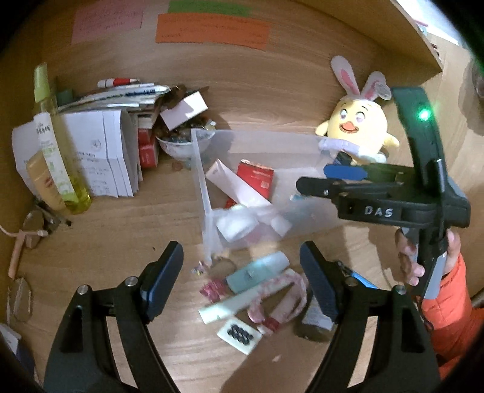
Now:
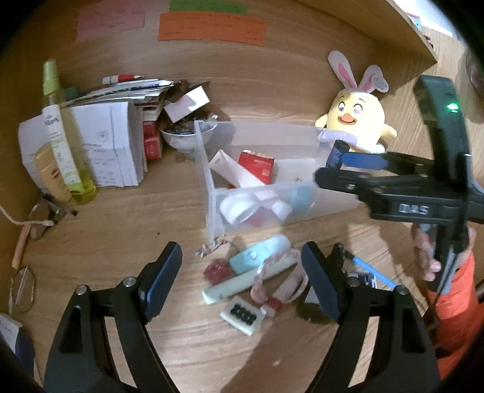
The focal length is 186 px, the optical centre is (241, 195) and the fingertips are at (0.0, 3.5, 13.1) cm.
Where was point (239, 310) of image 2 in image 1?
[236, 330]
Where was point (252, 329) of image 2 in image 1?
[249, 349]
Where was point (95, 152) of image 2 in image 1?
[88, 161]
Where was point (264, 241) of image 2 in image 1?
[262, 259]
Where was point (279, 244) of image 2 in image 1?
[277, 262]
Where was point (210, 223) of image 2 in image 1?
[207, 238]
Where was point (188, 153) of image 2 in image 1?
[185, 161]
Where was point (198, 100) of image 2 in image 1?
[196, 107]
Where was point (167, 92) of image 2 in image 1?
[163, 98]
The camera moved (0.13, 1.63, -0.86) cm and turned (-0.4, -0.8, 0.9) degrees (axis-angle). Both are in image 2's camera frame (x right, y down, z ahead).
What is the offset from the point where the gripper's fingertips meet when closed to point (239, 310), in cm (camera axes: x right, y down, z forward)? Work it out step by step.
In image 1: (236, 330)
Lens distortion: too large to triangulate
Estimated depth ≈ 14.0 cm
Right of the camera ≈ -0.2 cm
Down from the camera ≈ 10.0 cm
From the fingertips = (right, down, depth) - fingertips = (-0.2, 10.0, 14.0) - (0.0, 3.5, 13.1) = (-0.2, 6.5, 0.9) cm
Is that point where the fingertips would close? no
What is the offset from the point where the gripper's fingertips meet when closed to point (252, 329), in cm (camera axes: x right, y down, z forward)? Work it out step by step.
In image 1: (249, 349)
Lens distortion: too large to triangulate
Estimated depth ≈ 12.8 cm
Right of the camera ≈ 0.9 cm
Down from the camera ≈ 11.4 cm
From the fingertips = (right, down, depth) - fingertips = (0.9, 11.4, 12.8) - (0.0, 3.5, 13.1) = (0.9, 7.9, -0.3) cm
Is that point where the fingertips would close? no
